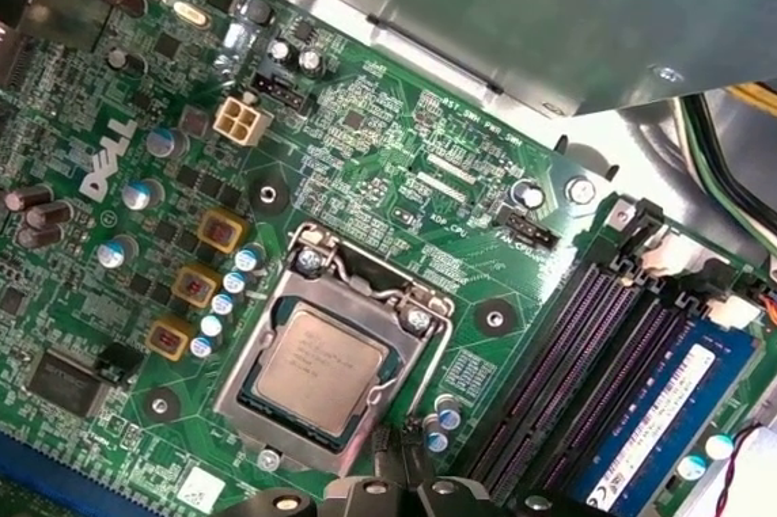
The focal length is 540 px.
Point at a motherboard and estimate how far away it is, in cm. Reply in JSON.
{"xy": [270, 249], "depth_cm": 15.6}
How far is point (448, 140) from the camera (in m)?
0.151
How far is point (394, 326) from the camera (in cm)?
15.4
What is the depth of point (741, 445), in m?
0.168
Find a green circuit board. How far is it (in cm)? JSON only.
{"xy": [386, 160], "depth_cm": 15.3}
